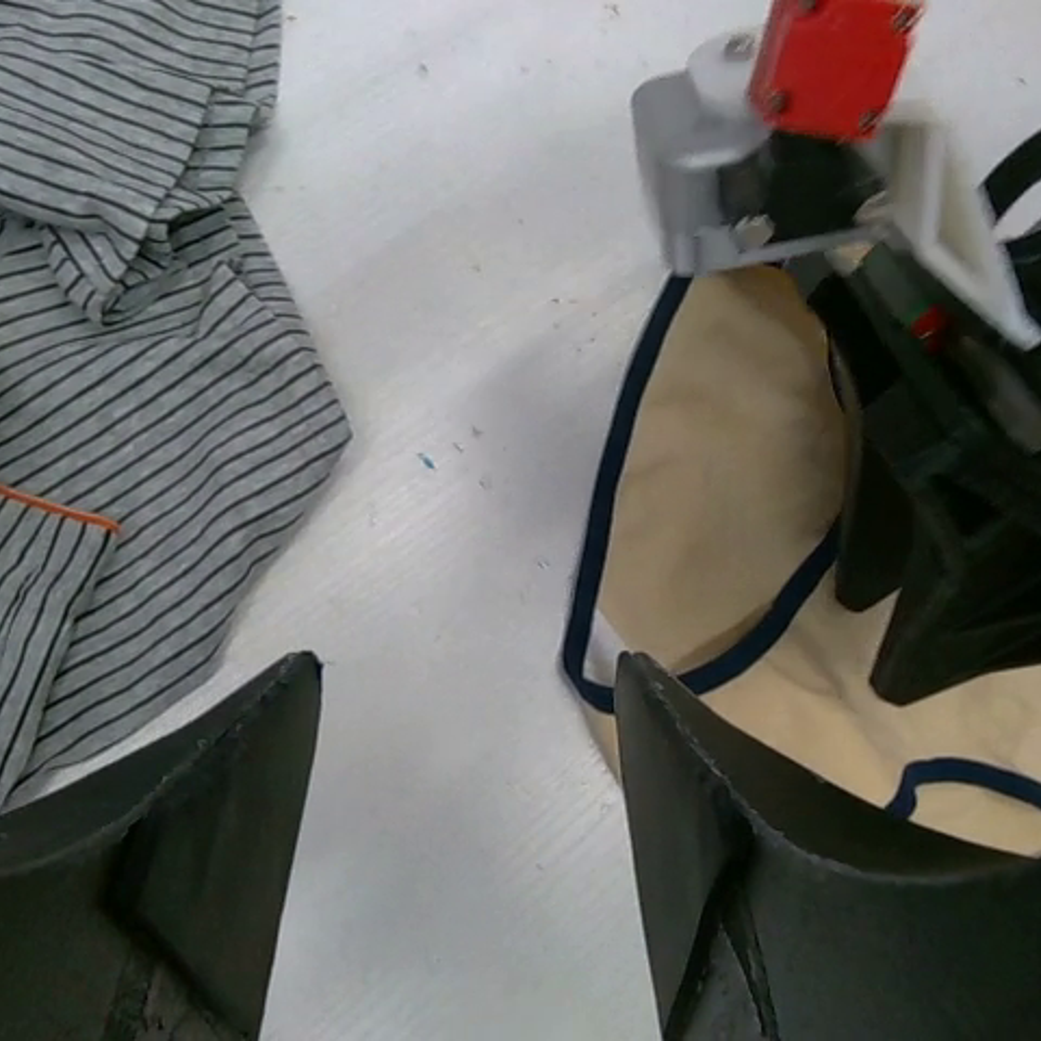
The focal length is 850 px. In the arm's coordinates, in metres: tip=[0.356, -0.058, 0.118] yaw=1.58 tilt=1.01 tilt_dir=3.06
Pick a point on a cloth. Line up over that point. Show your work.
Cloth: at (33, 562)
Going straight down, the gripper lands at: (431, 666)
Offset right in the picture ≈ -0.108 m
Offset up in the picture ≈ 0.028 m
Picture right, in the arm's axes = (cos(yaw), sin(yaw)) = (cos(1.58), sin(1.58)) = (-0.009, 1.000)
Picture up, in the arm's axes = (-sin(yaw), cos(yaw)) = (-1.000, -0.009)
Move = offset right * picture right + offset up * picture up = -0.108 * (-0.009, 1.000) + 0.028 * (-1.000, -0.009) = (-0.027, -0.108) m
New position = tip + move = (0.356, -0.058) + (-0.027, -0.108) = (0.329, -0.166) m
Length of the move = sqrt((-0.027)^2 + (-0.108)^2) = 0.111 m
Already lined up (within 0.02 m)? 0.111 >= 0.02, so no
